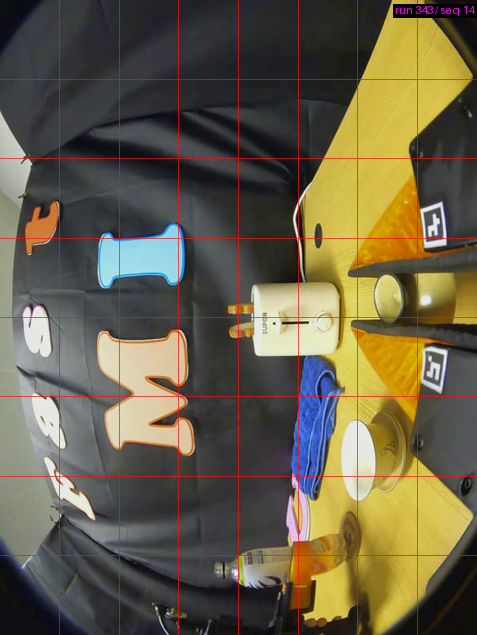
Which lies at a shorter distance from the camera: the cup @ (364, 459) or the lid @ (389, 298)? the lid
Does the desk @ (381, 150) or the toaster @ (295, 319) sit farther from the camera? the toaster
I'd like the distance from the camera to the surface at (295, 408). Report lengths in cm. 76.4 cm
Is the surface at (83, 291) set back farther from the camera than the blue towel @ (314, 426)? yes
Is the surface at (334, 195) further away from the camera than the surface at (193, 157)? no
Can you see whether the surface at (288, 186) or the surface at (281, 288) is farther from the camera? the surface at (288, 186)
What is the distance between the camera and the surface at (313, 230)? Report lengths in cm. 62.8 cm
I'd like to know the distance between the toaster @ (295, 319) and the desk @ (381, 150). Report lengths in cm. 32.4 cm
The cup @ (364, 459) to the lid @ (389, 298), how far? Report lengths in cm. 23.3 cm
